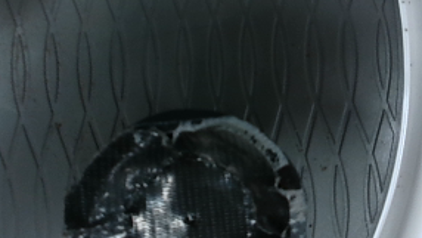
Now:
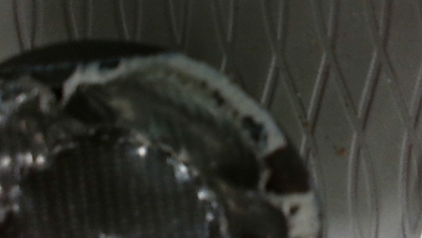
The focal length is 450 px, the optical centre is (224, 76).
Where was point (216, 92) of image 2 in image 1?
[252, 136]
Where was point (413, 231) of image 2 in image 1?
[372, 221]
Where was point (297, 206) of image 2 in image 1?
[294, 195]
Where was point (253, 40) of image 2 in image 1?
[266, 94]
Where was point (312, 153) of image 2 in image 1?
[305, 169]
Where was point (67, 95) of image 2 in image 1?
[175, 137]
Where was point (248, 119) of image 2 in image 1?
[269, 150]
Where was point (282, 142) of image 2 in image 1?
[286, 162]
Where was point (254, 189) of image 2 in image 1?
[272, 187]
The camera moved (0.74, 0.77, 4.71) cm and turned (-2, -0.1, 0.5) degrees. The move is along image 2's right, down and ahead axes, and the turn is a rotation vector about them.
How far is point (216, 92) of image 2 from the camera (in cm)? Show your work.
In image 1: (252, 136)
Lens distortion: small
Corrected for the turn = (252, 136) rotated by (2, 0.1, -0.5) degrees = (253, 120)
Shift in x = 253 - 216 = 37 px
Pixels from centre = 253 - 224 = 29 px
Depth = (focal length * move right - pixels from centre * move ahead) / shift = (450 * 0.74 - 29 * 4.71) / 37 = (333 - 136.59) / 37 = 196.41 / 37 = 5.3 cm
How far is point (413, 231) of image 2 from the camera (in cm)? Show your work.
In image 1: (372, 221)
Lens distortion: small
Corrected for the turn = (372, 221) rotated by (2, 0.1, -0.5) degrees = (372, 203)
Shift in x = 372 - 413 = -41 px
Pixels from centre = 372 - 224 = 148 px
Depth = (focal length * move right - pixels from centre * move ahead) / shift = (450 * 0.74 - 148 * 4.71) / (-41) = (333 - 697.08) / (-41) = -364.08 / (-41) = 8.9 cm
